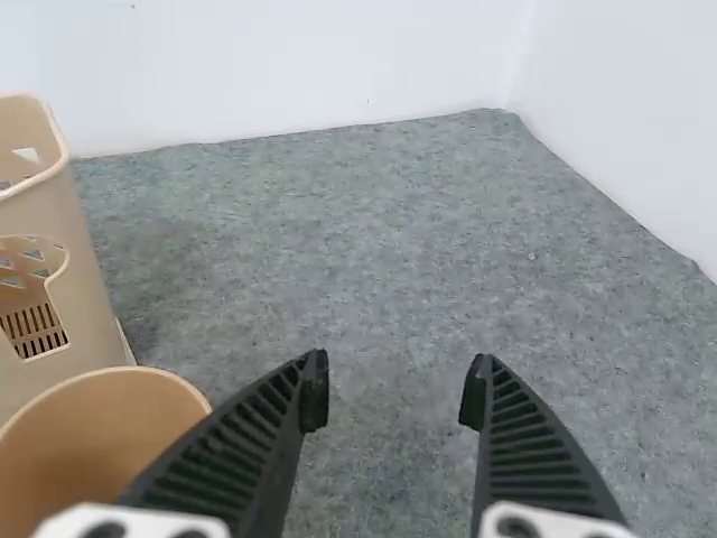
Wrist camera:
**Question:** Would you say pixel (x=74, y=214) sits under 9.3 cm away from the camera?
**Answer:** no

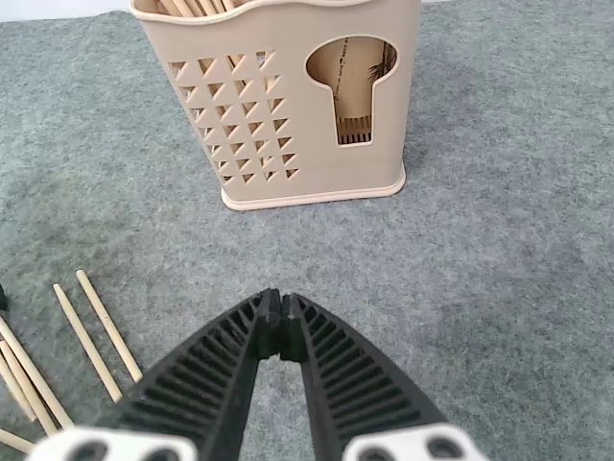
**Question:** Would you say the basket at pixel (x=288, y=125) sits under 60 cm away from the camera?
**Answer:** yes

